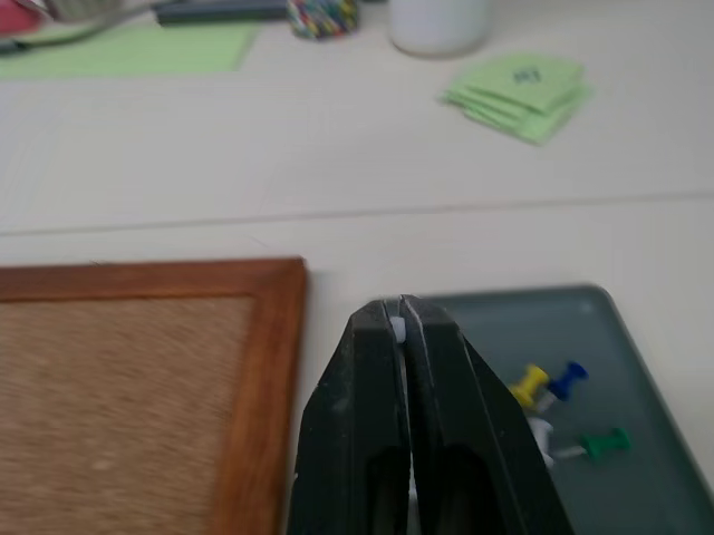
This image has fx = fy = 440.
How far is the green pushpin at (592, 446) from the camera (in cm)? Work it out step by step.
Actual size: about 2.5 cm
Edges: (552, 455), (628, 439)
Apparent size = sqrt((628 - 552)^2 + (455 - 439)^2) = 78 px
Distance = focal length * actual size / apparent size = 440 * 2.5 / 78 = 14.1 cm
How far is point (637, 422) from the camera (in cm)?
15.2
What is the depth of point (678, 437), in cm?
14.1
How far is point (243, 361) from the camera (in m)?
0.163
